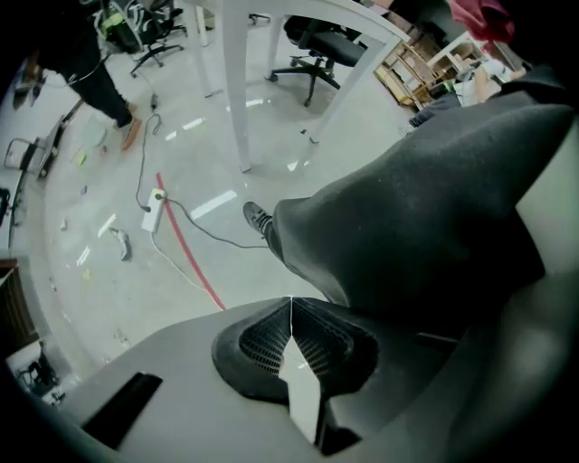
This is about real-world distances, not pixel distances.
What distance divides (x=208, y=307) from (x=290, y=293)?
486 mm

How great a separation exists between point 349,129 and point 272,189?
82.4 centimetres

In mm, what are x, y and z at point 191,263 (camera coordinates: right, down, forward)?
(-540, 175, 638)

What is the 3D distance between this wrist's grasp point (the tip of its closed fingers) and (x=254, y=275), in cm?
66.9

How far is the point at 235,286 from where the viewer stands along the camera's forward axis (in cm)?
69.2

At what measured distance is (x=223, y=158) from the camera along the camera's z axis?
0.686 metres

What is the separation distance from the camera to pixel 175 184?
619 millimetres

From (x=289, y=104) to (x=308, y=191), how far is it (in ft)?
2.297

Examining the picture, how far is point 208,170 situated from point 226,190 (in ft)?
0.547

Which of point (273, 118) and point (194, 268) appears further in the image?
point (273, 118)

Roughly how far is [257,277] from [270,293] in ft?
0.411

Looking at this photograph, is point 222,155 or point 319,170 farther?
point 319,170

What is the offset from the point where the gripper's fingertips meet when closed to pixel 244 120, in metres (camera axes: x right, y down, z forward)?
(-0.155, -0.408, 0.244)

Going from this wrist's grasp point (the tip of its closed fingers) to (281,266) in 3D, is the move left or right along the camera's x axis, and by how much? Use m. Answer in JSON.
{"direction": "left", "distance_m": 0.058}

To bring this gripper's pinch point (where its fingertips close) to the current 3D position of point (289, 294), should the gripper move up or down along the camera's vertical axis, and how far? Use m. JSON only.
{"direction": "down", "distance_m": 0.318}

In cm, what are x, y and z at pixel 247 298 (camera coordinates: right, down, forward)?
(-24.4, 38.1, 70.5)

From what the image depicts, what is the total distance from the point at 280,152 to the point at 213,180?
0.426 metres

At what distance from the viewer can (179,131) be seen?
24.24 inches

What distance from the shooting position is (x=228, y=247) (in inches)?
27.09

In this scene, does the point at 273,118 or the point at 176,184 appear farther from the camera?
the point at 273,118

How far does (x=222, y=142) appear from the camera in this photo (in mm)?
682

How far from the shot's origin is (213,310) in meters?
0.657

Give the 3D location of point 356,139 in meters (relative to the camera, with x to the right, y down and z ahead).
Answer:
(0.525, -0.731, 0.904)

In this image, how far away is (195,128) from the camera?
2.102ft

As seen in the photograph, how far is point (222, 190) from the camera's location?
684 mm
